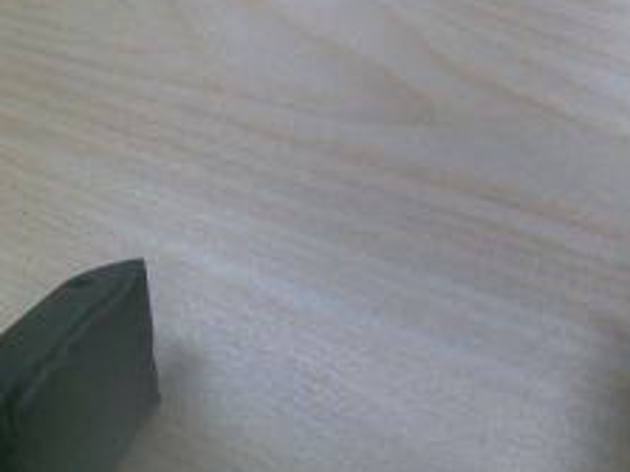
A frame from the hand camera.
1. Which one is deeper in the image, the spot at (66, 244) or the spot at (329, 445)? Answer in a sentence.
That's the spot at (66, 244).
2. does the camera sit more than 340 millimeters from the spot at (461, 128)
Write 1 for yes and 0 for no.
0
3. Could you work out the distance between the spot at (103, 374) and the spot at (385, 428)? Answer in a sentence.
That's roughly 60 millimeters.
